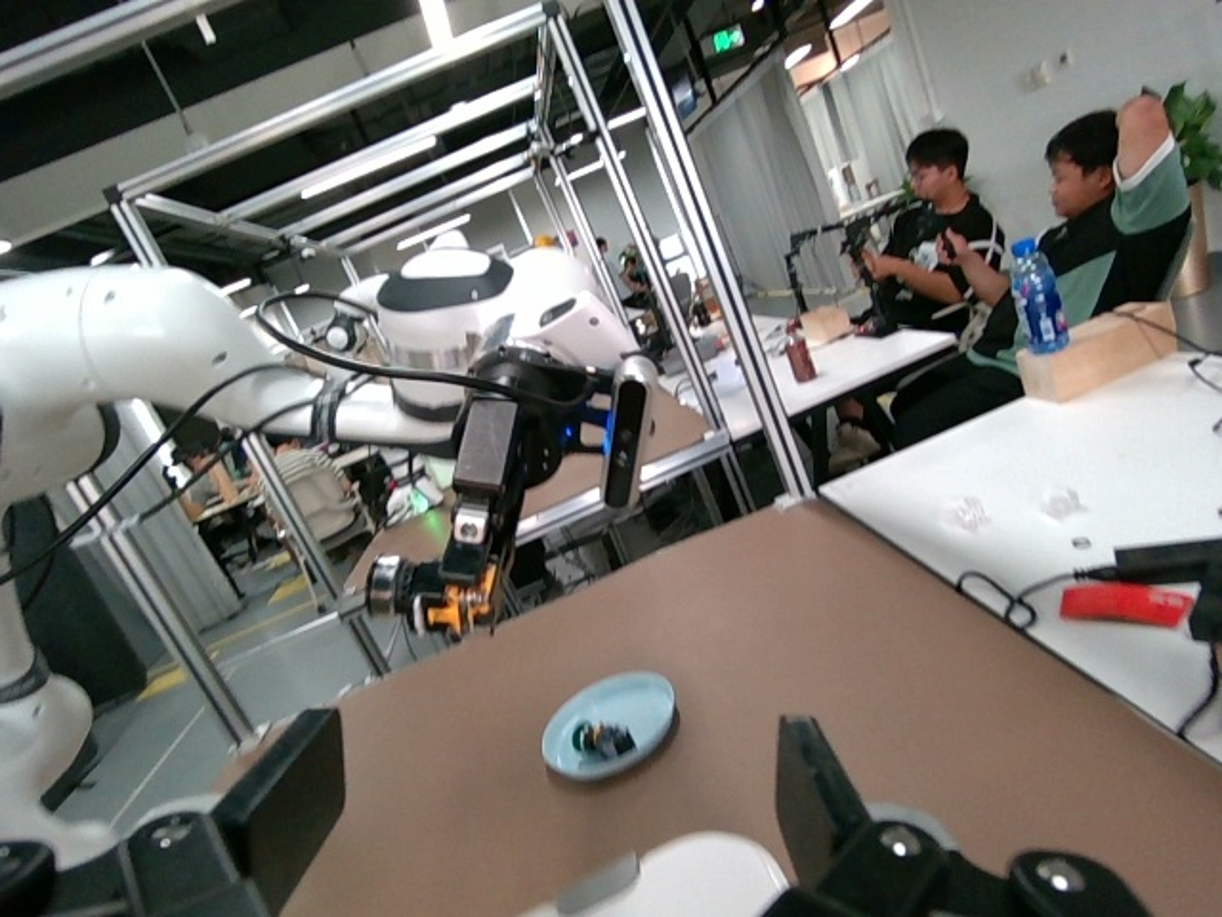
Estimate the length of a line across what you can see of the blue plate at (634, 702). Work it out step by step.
True size ≈ 18.0 cm
Edge pixels: (545, 759), (673, 695)
Size in the image = √((673 − 545)² + (759 − 695)²) = 143 px
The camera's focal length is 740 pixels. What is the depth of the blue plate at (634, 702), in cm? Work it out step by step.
Depth = focal length × true size ÷ size in the image = 740 × 18.0 ÷ 143 = 93.1 cm
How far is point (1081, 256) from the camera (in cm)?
211.4
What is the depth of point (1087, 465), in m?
1.112
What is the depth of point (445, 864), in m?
0.844
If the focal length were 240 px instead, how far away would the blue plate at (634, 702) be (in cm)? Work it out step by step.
Depth = focal length × true size ÷ size in the image = 240 × 18.0 ÷ 143 = 30.2 cm
